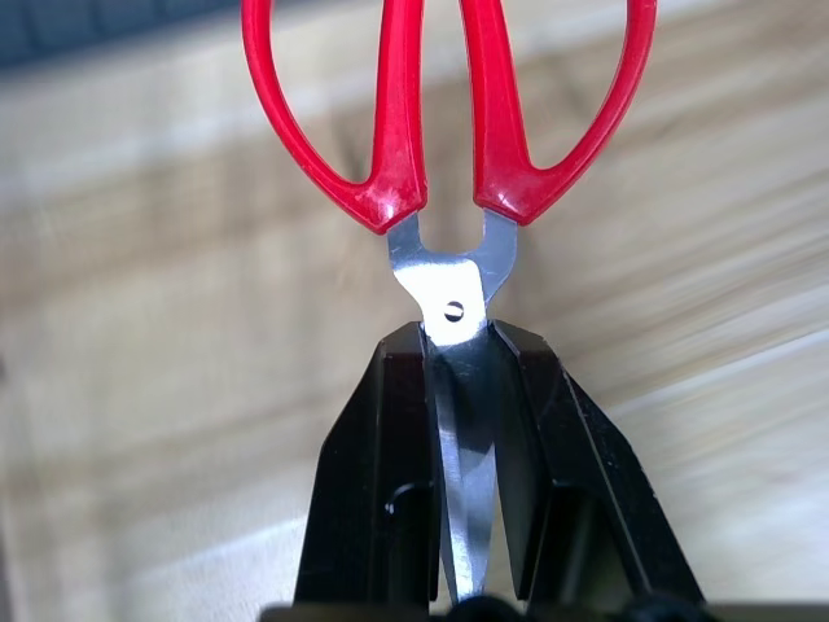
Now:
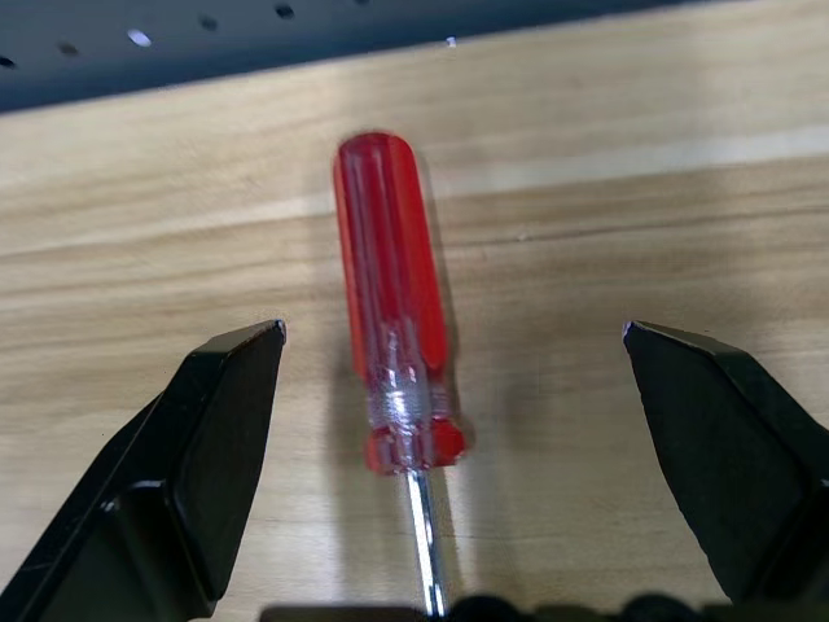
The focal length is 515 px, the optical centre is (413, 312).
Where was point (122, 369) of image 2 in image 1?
out of view
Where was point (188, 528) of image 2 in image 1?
on the gripper
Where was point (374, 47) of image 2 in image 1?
out of view
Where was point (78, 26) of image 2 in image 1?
out of view
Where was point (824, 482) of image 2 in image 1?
on the gripper
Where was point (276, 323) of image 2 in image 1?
on the gripper
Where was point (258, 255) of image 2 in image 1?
out of view
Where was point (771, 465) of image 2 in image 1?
on the gripper
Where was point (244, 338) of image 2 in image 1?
on the gripper
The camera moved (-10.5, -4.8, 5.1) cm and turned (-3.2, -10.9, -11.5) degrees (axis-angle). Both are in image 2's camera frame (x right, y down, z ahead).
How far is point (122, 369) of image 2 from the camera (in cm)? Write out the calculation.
Same point in image 1: out of view, so can't triangulate
Depth by eye ≈ 14.5 cm
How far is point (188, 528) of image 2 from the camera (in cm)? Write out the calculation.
Same point in image 1: it moves with the camera, so can't triangulate
Depth by eye ≈ 6.4 cm
